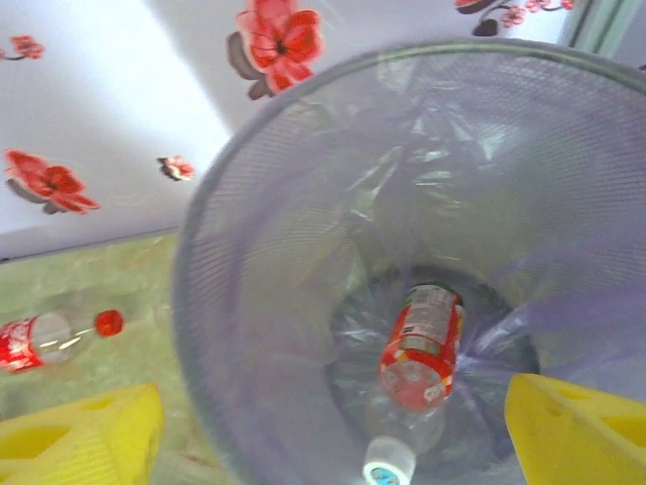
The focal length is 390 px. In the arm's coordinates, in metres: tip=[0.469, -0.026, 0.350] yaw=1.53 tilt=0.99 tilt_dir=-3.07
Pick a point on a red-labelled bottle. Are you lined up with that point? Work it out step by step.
Red-labelled bottle: pixel (419, 349)
Where the gripper would land if lowered straight down: (381, 449)
Error right in the picture ≈ 0.033 m
Error up in the picture ≈ 0.072 m
Picture right, in the arm's axes = (cos(yaw), sin(yaw)) = (cos(1.53), sin(1.53)) = (0.041, 0.999)
Picture up, in the arm's axes = (-sin(yaw), cos(yaw)) = (-0.999, 0.041)
Move = error right * picture right + error up * picture up = 0.033 * (0.041, 0.999) + 0.072 * (-0.999, 0.041) = (-0.071, 0.036) m
New position = tip + move = (0.469, -0.026) + (-0.071, 0.036) = (0.398, 0.010) m
Length of the move = sqrt((-0.071)^2 + 0.036^2) = 0.080 m
Lined up (within 0.02 m)? 0.080 >= 0.02, so no
